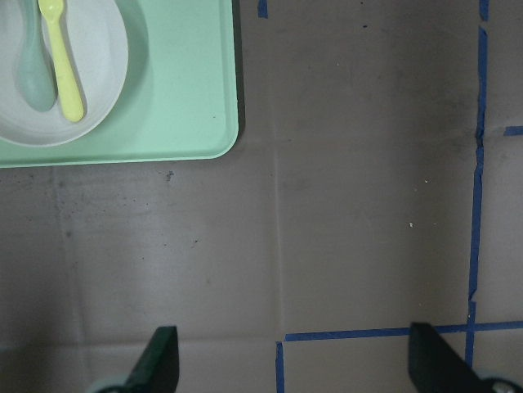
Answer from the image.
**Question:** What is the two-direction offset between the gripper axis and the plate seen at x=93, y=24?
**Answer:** Aligning the claw with the plate seen at x=93, y=24 in the end effector's frame takes 19.4 centimeters left and 21.4 centimeters up.

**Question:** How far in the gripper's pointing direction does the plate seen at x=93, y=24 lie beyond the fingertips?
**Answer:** It's 26.1 centimeters.

